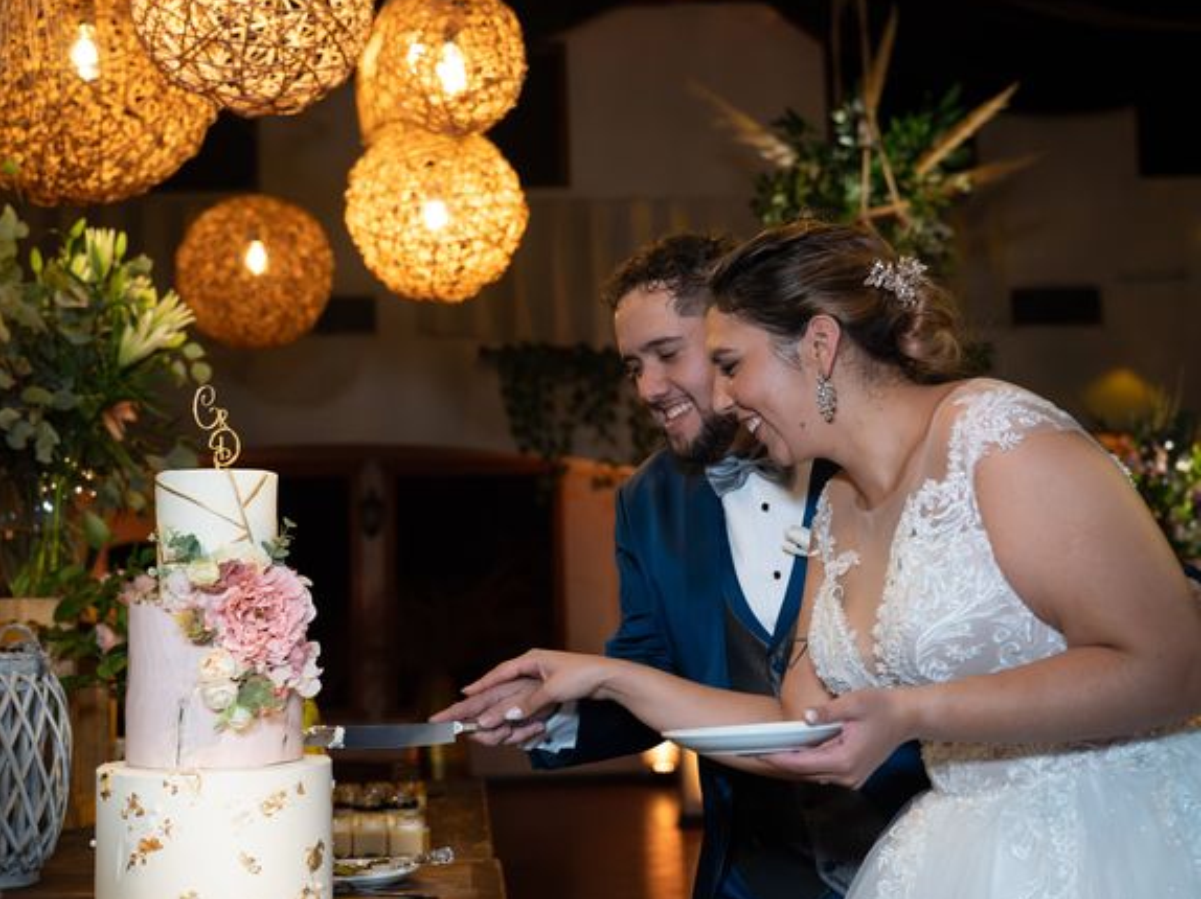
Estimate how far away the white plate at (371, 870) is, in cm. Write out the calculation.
Edges: (333, 872), (420, 868)
True size ≈ 12.9 cm
Size in pixels = √((420 − 333)² + (872 − 868)²) = 87 px
Focal length ≈ 1740 px
Depth = focal length × true size ÷ size in pixels = 1740 × 12.9 ÷ 87 = 258.0 cm
